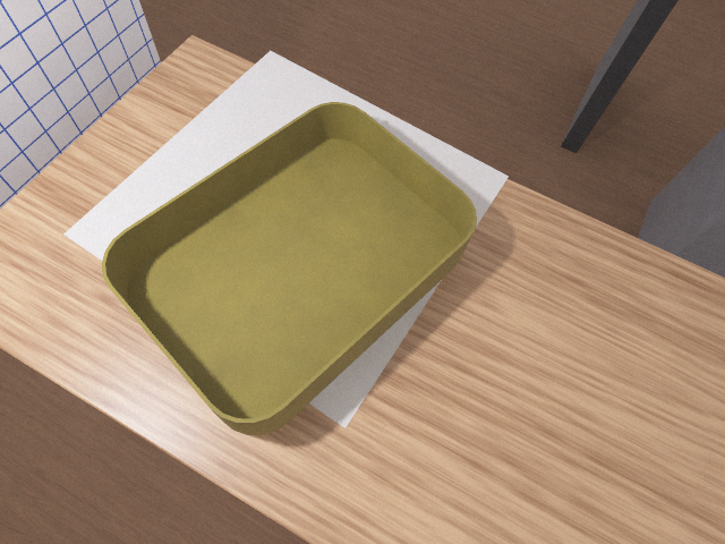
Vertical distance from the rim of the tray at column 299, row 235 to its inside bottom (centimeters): 7.0 cm
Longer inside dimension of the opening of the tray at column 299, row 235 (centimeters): 39.2 cm
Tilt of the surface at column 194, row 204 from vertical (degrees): 0 degrees
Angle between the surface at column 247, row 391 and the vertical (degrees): 90 degrees
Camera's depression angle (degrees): 63 degrees
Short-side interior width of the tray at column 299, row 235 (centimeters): 27.9 cm
